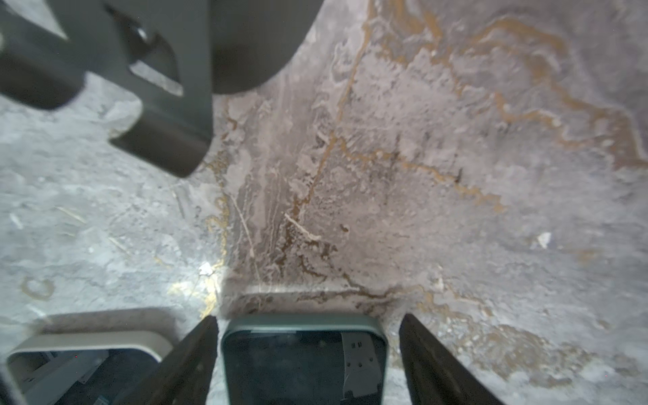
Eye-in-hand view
<question>From what the wrist cam shows, up or down to be dead-on the flat phone at (x=304, y=365)?</question>
<answer>Down.</answer>
<question>Estimate the camera's range to the flat phone at (x=304, y=365).</question>
<answer>4 inches.</answer>
